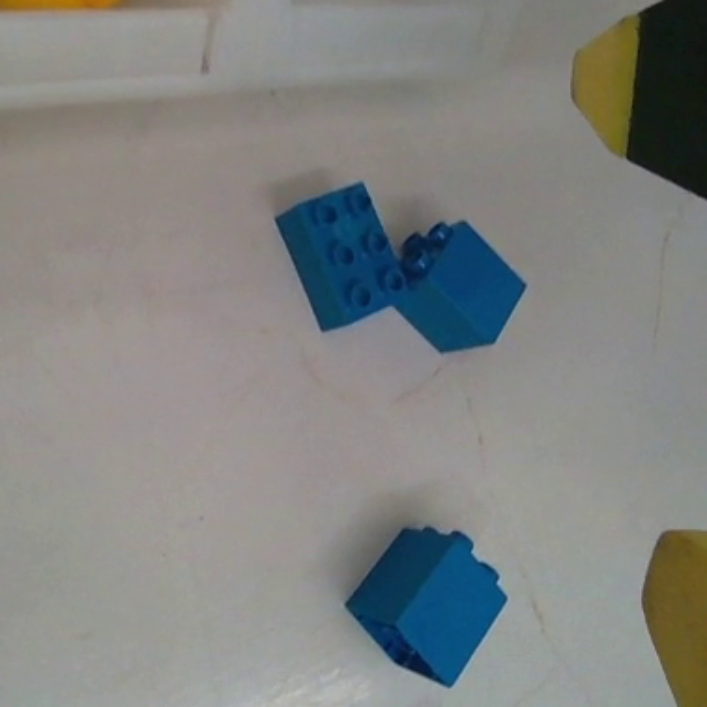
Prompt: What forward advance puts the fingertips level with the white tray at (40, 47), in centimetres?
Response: 15.1 cm forward.

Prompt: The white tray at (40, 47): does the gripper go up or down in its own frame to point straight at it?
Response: Move the gripper up.

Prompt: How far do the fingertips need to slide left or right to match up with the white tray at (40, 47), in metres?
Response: My estimate is 0.067 m left.

